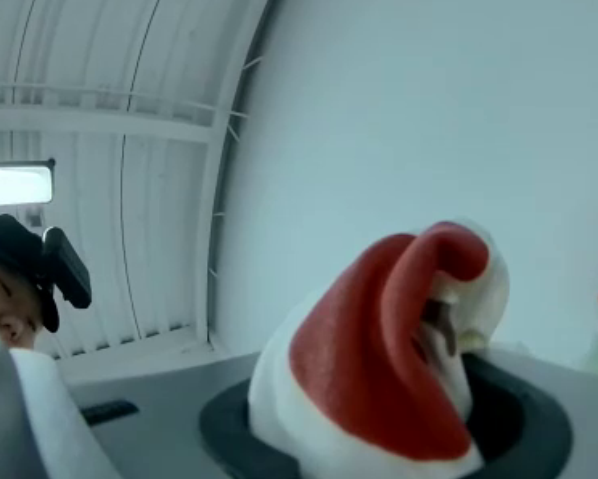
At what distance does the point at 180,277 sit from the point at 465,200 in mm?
2073

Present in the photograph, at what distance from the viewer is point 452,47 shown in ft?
1.586

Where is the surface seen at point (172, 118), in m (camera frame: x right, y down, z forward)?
(-0.798, -0.699, 1.389)

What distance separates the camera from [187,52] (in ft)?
3.994

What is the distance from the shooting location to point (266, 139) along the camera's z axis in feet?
4.216

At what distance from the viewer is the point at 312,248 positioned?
3.528 ft

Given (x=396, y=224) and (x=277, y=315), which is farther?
(x=277, y=315)

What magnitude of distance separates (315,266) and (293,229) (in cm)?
21.6

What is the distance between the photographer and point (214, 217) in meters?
1.871

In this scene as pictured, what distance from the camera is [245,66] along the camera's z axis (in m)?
1.315

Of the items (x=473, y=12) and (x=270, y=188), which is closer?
(x=473, y=12)

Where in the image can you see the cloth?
(378, 367)

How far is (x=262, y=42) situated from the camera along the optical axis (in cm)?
128.6

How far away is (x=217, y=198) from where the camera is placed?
5.872 feet

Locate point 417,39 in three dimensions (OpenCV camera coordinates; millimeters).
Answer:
(331, -651, 566)

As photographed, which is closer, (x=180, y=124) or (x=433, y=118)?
(x=433, y=118)

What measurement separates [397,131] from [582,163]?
21.18 inches

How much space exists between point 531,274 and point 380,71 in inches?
31.63
